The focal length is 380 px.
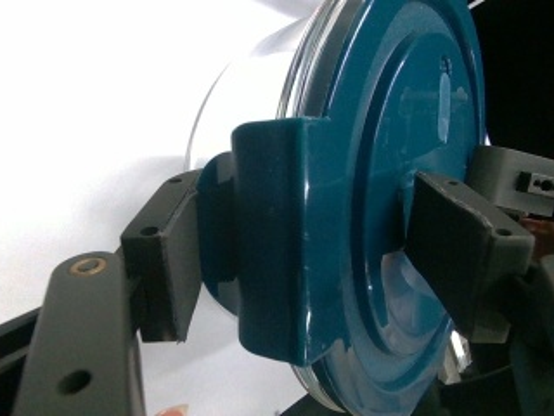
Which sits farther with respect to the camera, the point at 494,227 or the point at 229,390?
the point at 229,390

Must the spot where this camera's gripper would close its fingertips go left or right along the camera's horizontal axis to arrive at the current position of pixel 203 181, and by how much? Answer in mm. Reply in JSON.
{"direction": "left", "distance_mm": 31}

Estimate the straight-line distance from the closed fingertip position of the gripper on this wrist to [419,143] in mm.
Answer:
41

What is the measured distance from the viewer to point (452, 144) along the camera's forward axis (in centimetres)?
15.3

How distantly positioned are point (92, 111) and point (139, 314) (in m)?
0.115

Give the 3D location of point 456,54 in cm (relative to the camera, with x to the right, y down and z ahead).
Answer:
(6.8, -5.8, 13.9)

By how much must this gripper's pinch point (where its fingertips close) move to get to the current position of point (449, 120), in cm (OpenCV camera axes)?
(5.5, -3.6, 3.4)

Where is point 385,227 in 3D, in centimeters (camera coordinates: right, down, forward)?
(3.0, 0.6, 10.4)

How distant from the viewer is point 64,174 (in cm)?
14.5

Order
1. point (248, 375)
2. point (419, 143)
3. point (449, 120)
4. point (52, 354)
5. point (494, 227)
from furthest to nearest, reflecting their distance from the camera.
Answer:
1. point (248, 375)
2. point (449, 120)
3. point (419, 143)
4. point (494, 227)
5. point (52, 354)

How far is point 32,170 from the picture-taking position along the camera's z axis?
0.448 feet

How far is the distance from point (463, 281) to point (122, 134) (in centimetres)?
14.5

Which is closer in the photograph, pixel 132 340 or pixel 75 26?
pixel 132 340

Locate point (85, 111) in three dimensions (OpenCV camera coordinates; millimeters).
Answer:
(-79, -40, 157)

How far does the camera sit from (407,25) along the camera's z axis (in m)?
0.102

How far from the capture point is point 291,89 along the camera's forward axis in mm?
91

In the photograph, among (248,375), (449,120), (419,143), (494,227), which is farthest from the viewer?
(248,375)

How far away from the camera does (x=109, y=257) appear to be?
0.075 m

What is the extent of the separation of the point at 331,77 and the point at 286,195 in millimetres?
29

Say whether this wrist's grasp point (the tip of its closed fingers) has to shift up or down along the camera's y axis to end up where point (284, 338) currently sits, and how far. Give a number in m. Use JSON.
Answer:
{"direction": "down", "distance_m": 0.028}

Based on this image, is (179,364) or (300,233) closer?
(300,233)

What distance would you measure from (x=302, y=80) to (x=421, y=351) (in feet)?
0.418

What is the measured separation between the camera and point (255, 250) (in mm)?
86

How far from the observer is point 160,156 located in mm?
176

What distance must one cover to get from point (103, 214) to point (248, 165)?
0.093m

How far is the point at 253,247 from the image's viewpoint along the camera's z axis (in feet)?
0.283

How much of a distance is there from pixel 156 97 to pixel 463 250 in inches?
6.09
